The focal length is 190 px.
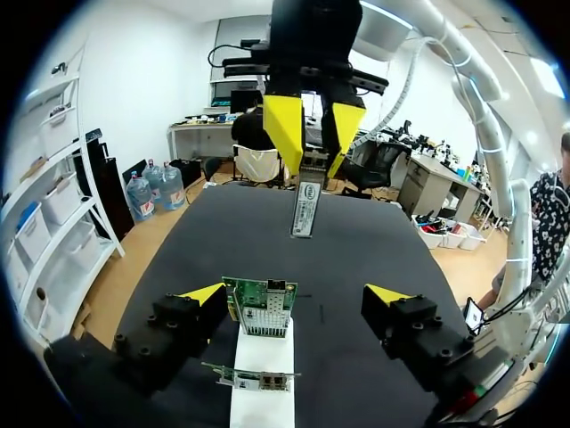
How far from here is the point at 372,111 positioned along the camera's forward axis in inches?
93.41

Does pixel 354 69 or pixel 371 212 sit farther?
pixel 371 212

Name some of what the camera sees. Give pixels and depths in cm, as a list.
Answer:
- optical module (305, 206): 10.6 cm

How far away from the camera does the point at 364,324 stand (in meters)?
0.260

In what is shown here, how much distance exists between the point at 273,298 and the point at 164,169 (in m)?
1.919

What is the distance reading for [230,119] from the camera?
2173 mm

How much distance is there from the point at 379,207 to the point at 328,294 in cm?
40.2

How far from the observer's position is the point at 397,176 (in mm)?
2496

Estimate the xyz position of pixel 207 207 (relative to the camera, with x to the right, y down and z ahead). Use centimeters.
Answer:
(-24.1, -3.0, 48.1)

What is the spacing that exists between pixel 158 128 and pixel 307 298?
263.9 centimetres

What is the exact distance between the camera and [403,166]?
233.5 cm

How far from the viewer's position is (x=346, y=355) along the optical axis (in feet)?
0.706

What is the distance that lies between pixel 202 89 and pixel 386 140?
2.950 m

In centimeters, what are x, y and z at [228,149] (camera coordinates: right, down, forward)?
(-109.5, -114.9, 285.9)

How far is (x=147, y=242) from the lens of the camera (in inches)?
49.33

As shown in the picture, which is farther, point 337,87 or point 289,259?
point 289,259

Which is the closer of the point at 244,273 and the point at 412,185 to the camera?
the point at 244,273

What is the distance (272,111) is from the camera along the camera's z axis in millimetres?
84
